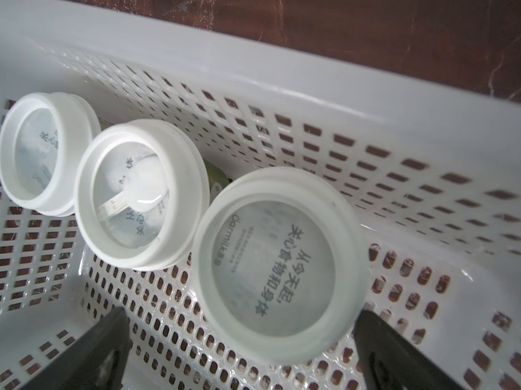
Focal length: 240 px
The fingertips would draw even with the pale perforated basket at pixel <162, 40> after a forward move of 3.4 cm.
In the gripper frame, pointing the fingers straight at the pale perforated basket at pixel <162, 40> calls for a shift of 2.8 cm left and 9.3 cm up.
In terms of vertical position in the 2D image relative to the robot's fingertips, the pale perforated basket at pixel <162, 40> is further up.
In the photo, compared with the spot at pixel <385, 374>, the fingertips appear higher.
